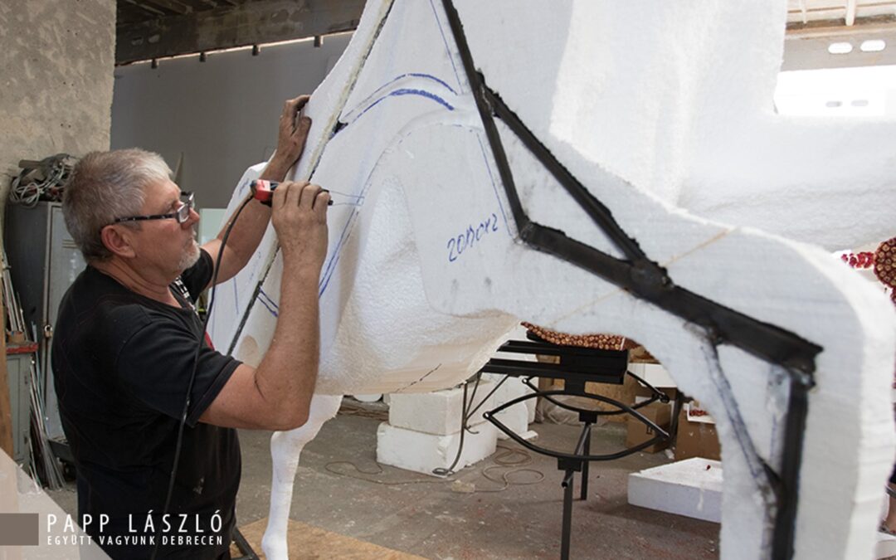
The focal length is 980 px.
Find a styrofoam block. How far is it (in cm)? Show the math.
Location: (433, 447)
Opposite edges: (377, 449), (496, 445)
Apparent size = √((496 - 377)² + (449 - 445)²) = 119 px
Physical size ≈ 55.7 cm
Depth = focal length · physical size / apparent size = 980 · 55.7 / 119 = 458.7 cm
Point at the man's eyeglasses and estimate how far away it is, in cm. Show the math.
Location: (175, 214)
Opposite edges: (113, 222), (192, 206)
Apparent size = √((192 - 113)² + (222 - 206)²) = 81 px
Physical size ≈ 15.4 cm
Depth = focal length · physical size / apparent size = 980 · 15.4 / 81 = 186.3 cm
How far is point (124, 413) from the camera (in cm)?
182.9
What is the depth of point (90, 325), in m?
1.767
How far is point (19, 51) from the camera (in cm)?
405.7
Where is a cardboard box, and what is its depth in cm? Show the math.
Location: (696, 438)
Opposite edges: (679, 414), (716, 460)
Apparent size = √((716 - 679)² + (460 - 414)²) = 59 px
Physical size ≈ 27.8 cm
Depth = focal length · physical size / apparent size = 980 · 27.8 / 59 = 461.8 cm
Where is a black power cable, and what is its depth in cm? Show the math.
Location: (192, 373)
Opposite edges: (153, 559), (249, 197)
Apparent size = √((249 - 153)² + (559 - 197)²) = 375 px
Physical size ≈ 66.8 cm
Depth = focal length · physical size / apparent size = 980 · 66.8 / 375 = 174.6 cm
